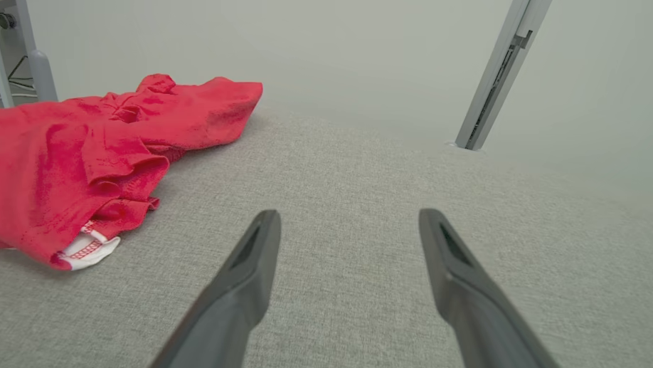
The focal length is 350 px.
distance from camera to pixel (79, 226) in cm? Roughly is fine. Leave out the unit.
22
Checking: how far is pixel (309, 318) from my camera right now in cm? Roughly is fine. Leave out the unit.
20
From the camera, how far is pixel (505, 359) in cm? Roughly is fine. Leave out the unit.
6
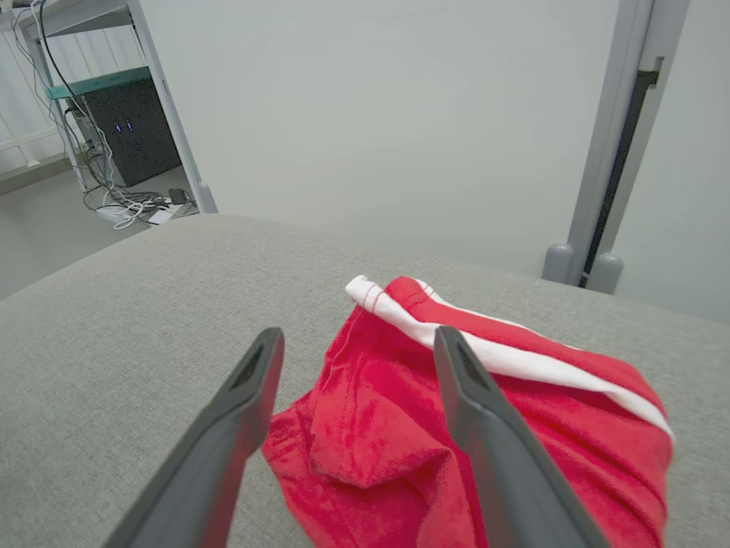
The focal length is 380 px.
distance from camera to pixel (597, 498) in cm? Roughly is fine. Leave out the unit.
13
Checking: how far is pixel (484, 97) from my camera right now in cm? Roughly is fine. Leave out the unit.
60
From the camera, how far is pixel (623, 100) in cm? Roughly is fine. Leave out the unit.
51
